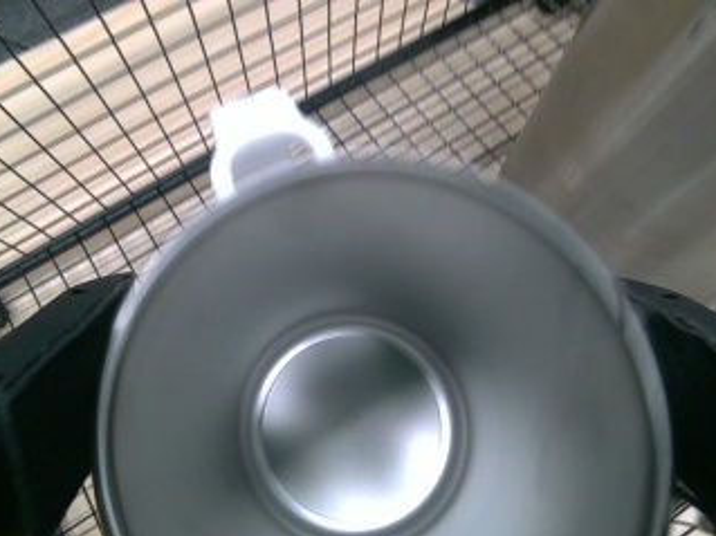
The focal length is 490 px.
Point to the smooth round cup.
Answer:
(382,382)

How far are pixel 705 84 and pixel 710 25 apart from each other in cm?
1.1

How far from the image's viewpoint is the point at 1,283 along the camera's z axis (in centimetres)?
18.9

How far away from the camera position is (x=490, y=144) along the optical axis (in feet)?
0.729

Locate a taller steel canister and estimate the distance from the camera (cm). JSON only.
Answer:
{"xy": [674, 135], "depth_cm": 11.1}

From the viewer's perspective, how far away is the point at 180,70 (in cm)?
22.7

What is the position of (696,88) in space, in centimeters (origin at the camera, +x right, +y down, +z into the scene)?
(6.7, -3.6, 10.2)

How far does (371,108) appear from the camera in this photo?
226 millimetres

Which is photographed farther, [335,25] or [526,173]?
[335,25]

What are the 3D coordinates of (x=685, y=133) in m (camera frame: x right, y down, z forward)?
(0.070, -0.029, 0.109)

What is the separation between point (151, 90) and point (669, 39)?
0.664ft

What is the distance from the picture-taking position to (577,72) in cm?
13.2

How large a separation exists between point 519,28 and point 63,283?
241 mm

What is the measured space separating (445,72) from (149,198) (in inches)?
5.83

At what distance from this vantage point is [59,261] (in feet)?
0.641

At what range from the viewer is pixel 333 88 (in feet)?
0.740

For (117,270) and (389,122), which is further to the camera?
(389,122)

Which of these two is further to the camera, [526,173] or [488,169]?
[488,169]

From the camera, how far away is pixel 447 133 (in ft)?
0.732
